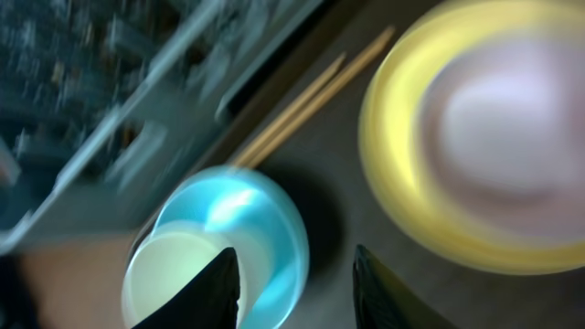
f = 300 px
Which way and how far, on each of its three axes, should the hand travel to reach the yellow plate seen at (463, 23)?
12.4 centimeters to the right / 7.5 centimeters up / 16.3 centimeters forward
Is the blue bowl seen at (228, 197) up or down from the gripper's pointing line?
down
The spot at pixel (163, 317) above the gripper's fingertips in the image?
no
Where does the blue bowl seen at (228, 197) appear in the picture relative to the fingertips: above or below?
above
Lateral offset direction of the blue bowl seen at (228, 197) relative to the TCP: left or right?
left
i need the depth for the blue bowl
22.5 centimeters
